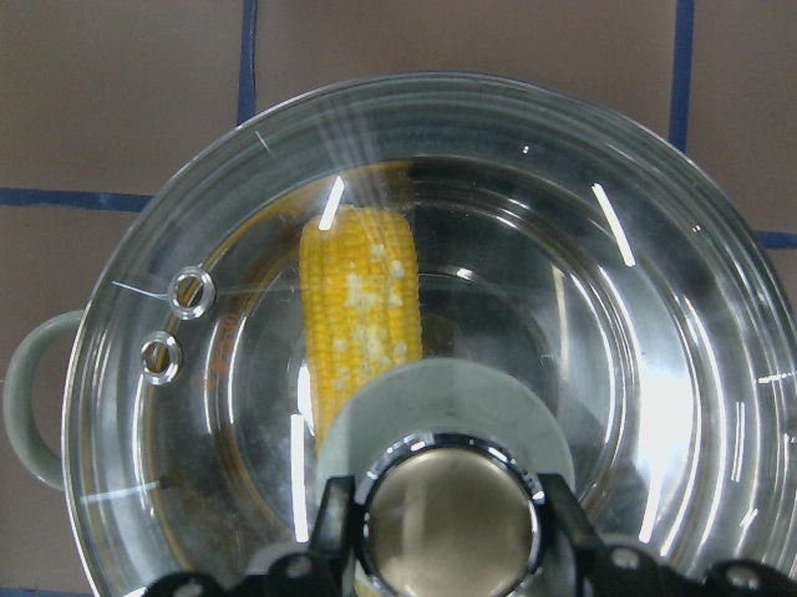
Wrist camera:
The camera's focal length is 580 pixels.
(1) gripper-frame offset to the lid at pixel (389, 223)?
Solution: left: 0.7 in, up: 3.1 in, forward: 3.0 in
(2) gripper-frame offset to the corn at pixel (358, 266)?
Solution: left: 1.1 in, up: 2.5 in, forward: 2.8 in
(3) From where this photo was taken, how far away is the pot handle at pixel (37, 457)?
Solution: 8.3 in
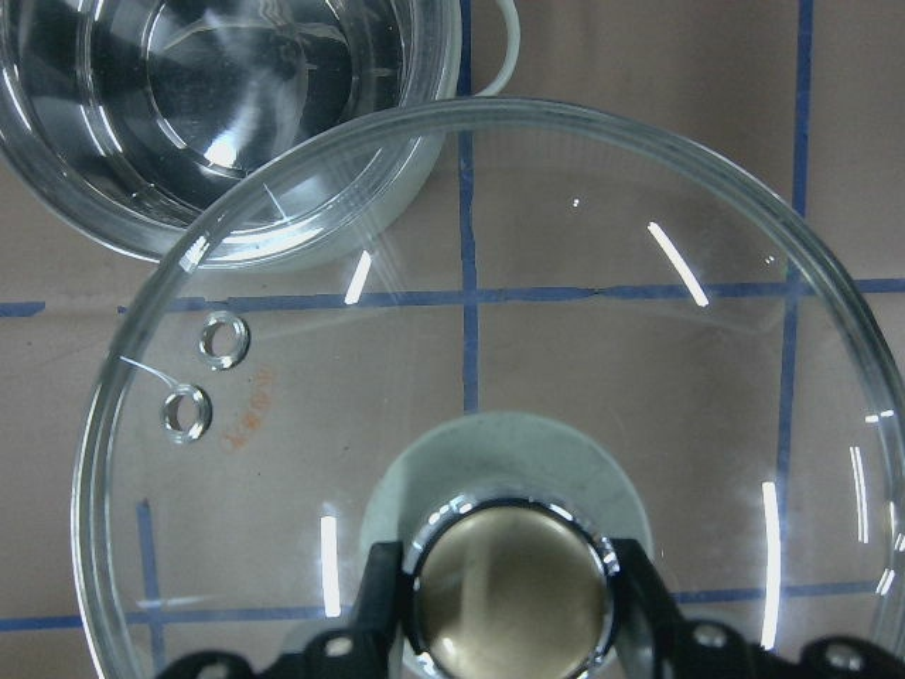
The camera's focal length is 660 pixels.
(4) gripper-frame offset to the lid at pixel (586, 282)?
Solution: right: 3.2 in, up: 2.5 in, forward: 12.6 in
